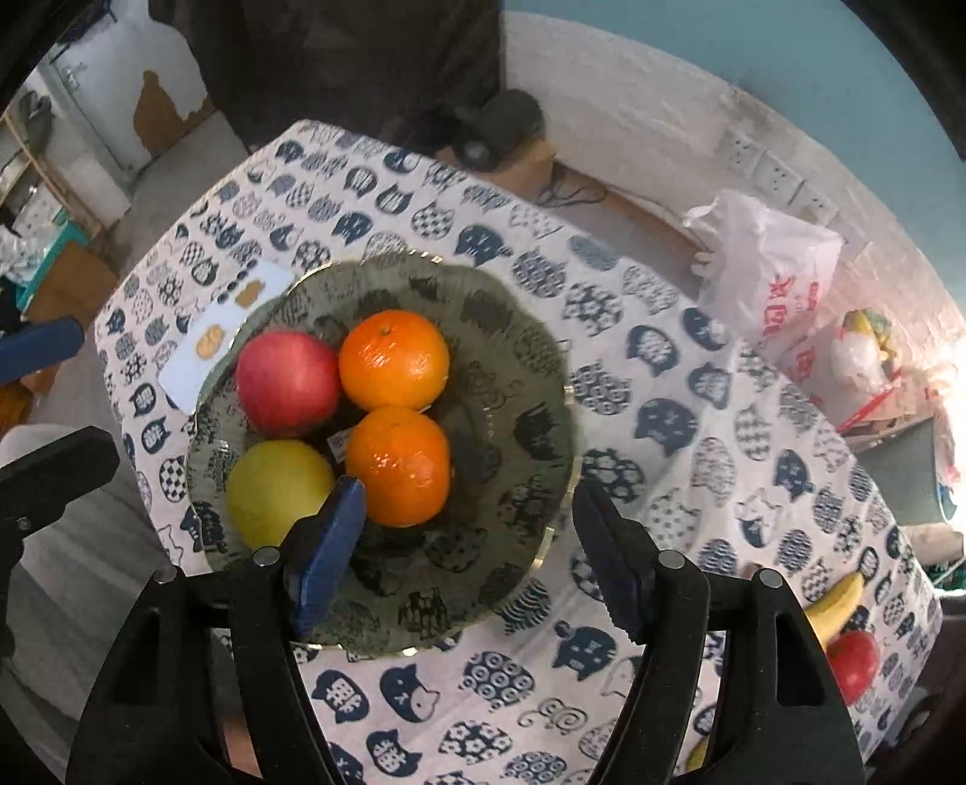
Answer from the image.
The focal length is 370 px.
Q: Panning which way, left or right, would carry the red apple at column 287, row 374 out of view before it ever reaches the centre?
A. right
B. left
A: A. right
Q: To spot the red apple near the beginning of an edge-to-edge sweep of the photo, should the sweep begin at the right or left edge?
A. right
B. left
A: B. left
